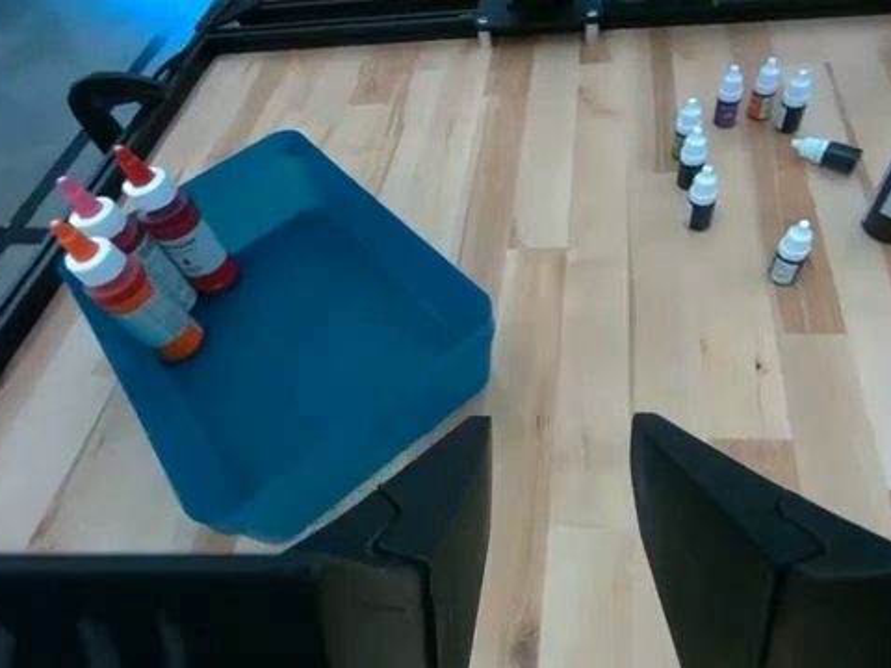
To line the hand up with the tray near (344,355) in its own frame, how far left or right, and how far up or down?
123mm left; 92mm down.
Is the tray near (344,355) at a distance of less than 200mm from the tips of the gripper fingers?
No.
